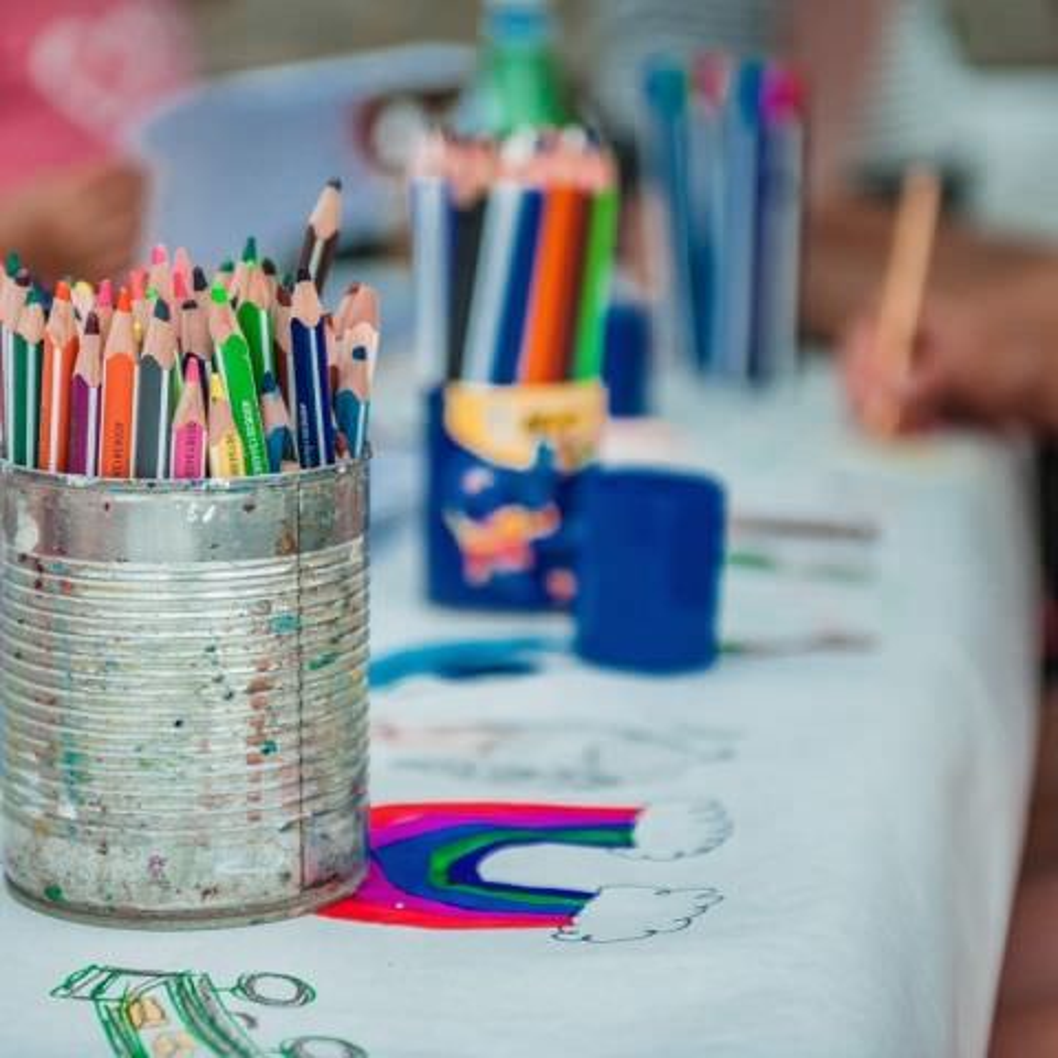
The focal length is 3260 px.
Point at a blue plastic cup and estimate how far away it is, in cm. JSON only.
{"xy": [651, 569], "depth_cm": 133.4}
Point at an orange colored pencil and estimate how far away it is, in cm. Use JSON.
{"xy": [554, 287], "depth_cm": 139.5}
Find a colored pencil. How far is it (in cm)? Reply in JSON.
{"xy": [430, 258], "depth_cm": 141.8}
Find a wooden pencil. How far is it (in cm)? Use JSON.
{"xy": [907, 270], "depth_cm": 191.9}
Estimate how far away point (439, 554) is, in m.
1.42
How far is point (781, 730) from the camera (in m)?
1.26
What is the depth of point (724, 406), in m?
1.92
